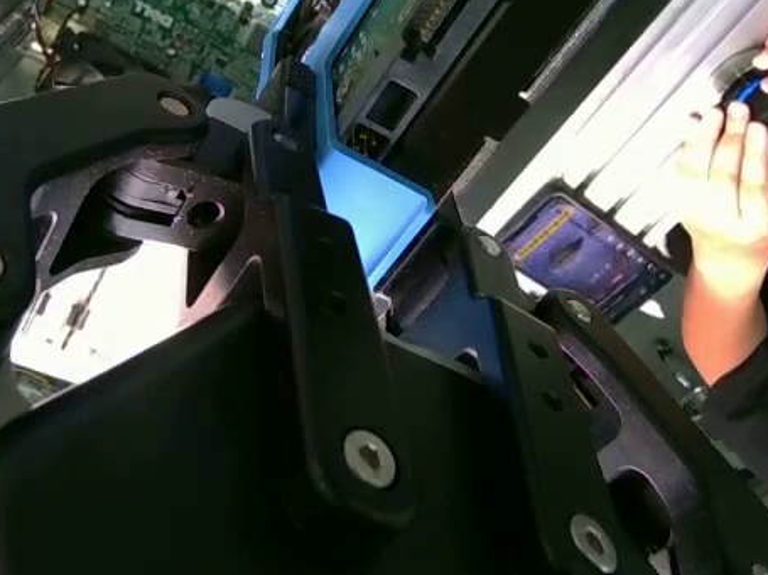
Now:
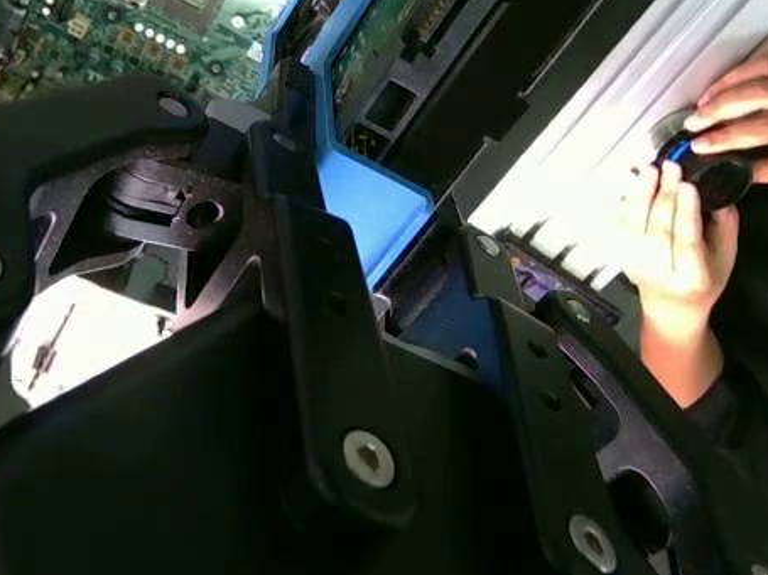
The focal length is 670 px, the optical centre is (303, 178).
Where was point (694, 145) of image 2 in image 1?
[764, 84]
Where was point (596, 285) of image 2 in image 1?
[650, 240]
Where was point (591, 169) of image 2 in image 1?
[650, 114]
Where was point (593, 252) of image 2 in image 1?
[650, 202]
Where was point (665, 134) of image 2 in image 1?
[729, 77]
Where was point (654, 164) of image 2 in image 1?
[718, 107]
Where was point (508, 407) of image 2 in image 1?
on the gripper
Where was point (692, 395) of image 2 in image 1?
[737, 361]
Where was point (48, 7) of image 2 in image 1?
out of view
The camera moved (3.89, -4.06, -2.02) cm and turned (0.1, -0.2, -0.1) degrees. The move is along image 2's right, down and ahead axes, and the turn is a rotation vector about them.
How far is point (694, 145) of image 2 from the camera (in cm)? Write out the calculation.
In image 1: (764, 84)
Lens distortion: small
Corrected for the turn = (764, 84) rotated by (-0.1, 0.2, 0.1) degrees = (768, 86)
Shift in x = 768 − 694 = 74 px
Pixels from centre = 768 − 303 = 465 px
Depth = (focal length × move right − pixels from centre × move ahead) ÷ shift = (670 × 3.89 − 465 × (-2.02)) ÷ 74 = (2606.3 − (-939.3)) ÷ 74 = 3545.6 ÷ 74 = 47.9 cm
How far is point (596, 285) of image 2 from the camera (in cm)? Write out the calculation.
In image 1: (650, 240)
Lens distortion: small
Corrected for the turn = (650, 240) rotated by (-0.1, 0.2, 0.1) degrees = (653, 242)
Shift in x = 653 − 596 = 57 px
Pixels from centre = 653 − 303 = 350 px
Depth = (focal length × move right − pixels from centre × move ahead) ÷ shift = (670 × 3.89 − 350 × (-2.02)) ÷ 57 = (2606.3 − (-707)) ÷ 57 = 3313.3 ÷ 57 = 58.1 cm
